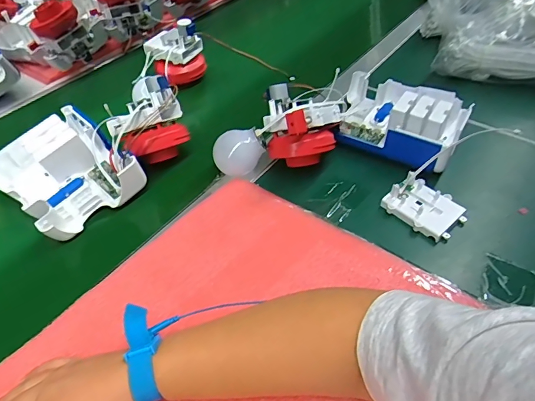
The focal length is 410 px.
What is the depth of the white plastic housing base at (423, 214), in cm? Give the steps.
Opposite edges: (386, 194), (449, 238)
Physical size ≈ 9.4 cm
Size in the image = √((449 - 386)² + (238 - 194)²) = 77 px
Depth = focal length × physical size / size in the image = 410 × 9.4 / 77 = 50.1 cm
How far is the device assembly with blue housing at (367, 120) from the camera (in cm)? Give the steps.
Opposite edges: (269, 91), (461, 134)
Physical size ≈ 26.6 cm
Size in the image = √((461 - 269)² + (134 - 91)²) = 197 px
Depth = focal length × physical size / size in the image = 410 × 26.6 / 197 = 55.4 cm
